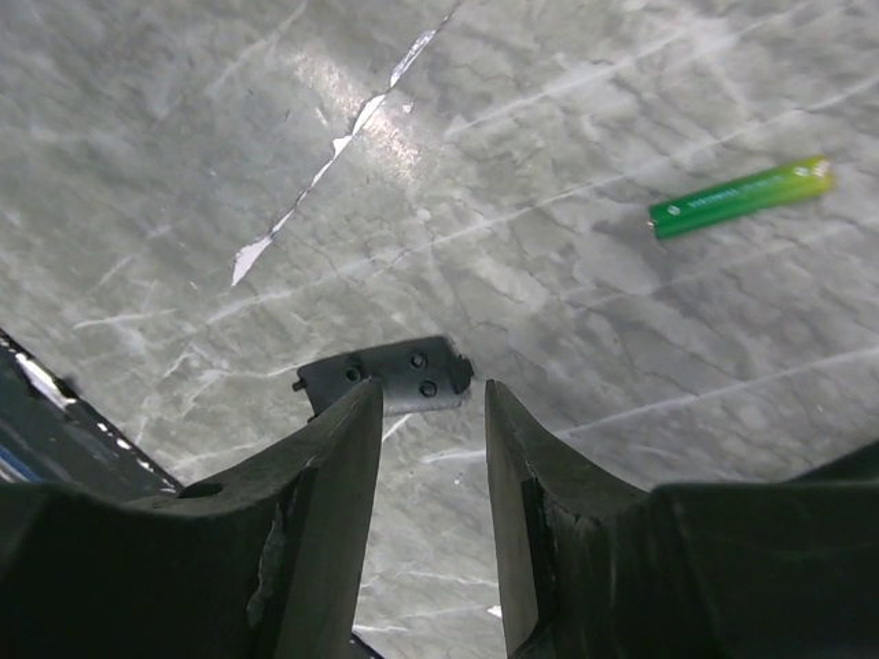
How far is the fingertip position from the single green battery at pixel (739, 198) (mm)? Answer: 97 mm in a straight line.
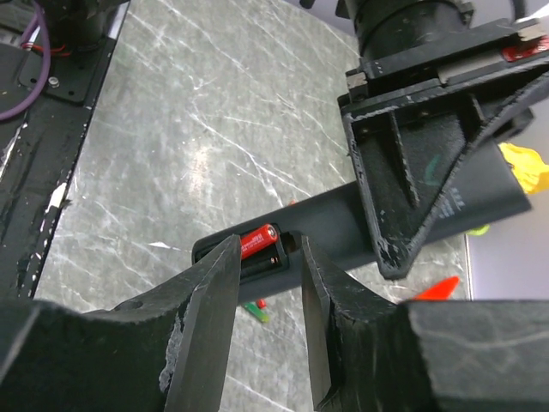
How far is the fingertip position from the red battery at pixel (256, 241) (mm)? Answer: 37 mm in a straight line.
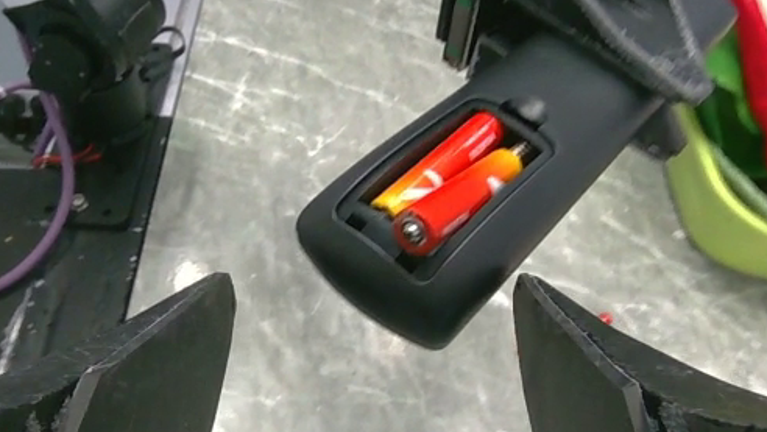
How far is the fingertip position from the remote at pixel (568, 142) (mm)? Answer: 65 mm in a straight line.
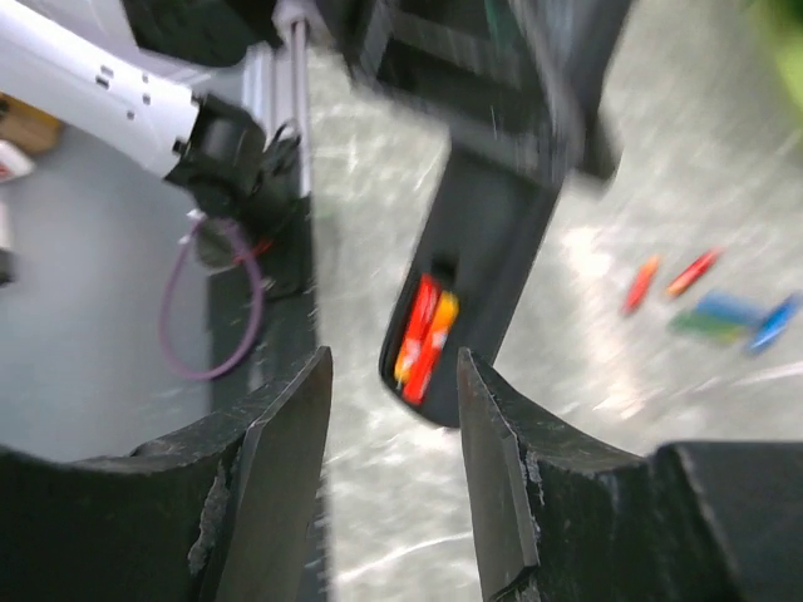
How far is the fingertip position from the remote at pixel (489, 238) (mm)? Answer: 55 mm in a straight line.
